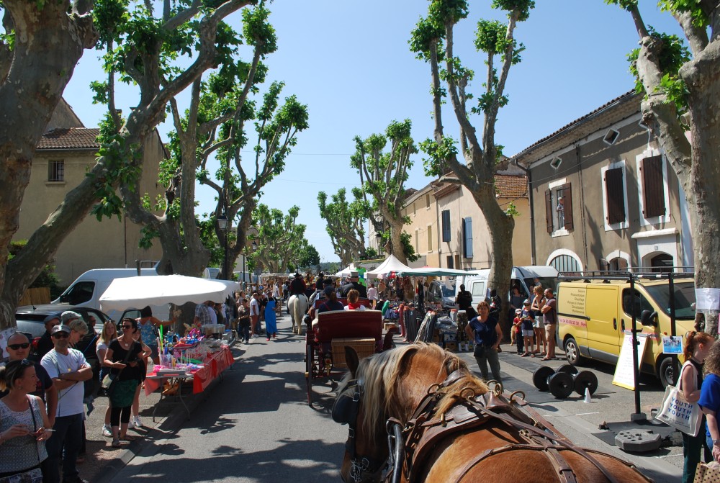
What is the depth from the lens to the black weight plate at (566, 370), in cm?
903.9
